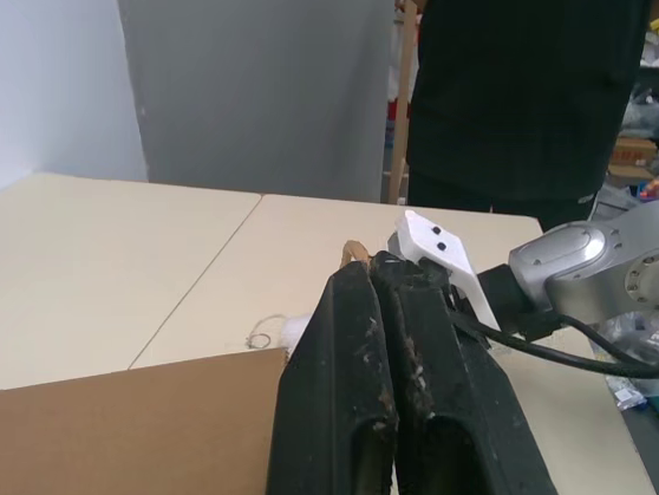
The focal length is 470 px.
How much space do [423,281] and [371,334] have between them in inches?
0.67

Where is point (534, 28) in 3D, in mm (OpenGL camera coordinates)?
(306, 327, -676)

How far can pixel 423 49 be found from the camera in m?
0.78

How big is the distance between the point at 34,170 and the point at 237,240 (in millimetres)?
418

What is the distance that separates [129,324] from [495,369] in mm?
415

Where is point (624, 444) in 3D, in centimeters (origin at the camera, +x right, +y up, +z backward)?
(19.1, -12.8, -29.6)

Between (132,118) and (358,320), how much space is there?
3.175 feet

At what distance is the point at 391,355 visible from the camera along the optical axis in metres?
0.07

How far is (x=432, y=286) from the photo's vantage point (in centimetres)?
7.6

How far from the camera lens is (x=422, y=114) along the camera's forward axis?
2.692 feet

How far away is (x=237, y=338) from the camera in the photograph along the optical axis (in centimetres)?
40.7

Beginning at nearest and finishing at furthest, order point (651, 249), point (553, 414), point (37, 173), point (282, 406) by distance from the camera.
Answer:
point (282, 406), point (651, 249), point (553, 414), point (37, 173)

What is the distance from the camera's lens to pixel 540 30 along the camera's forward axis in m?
0.67

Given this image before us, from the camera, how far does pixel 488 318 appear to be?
282mm

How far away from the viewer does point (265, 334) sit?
0.41 meters

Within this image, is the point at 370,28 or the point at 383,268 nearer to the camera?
the point at 383,268

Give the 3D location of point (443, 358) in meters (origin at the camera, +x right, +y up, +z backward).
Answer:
(0.015, -0.015, -0.062)

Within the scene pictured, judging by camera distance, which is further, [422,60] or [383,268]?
[422,60]

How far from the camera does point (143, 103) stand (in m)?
0.92

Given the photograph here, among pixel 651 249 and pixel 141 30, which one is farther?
pixel 141 30

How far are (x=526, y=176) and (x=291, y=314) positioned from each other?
54.9cm

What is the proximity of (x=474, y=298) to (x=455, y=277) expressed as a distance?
0.069 feet

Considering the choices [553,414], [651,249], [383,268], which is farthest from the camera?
[553,414]
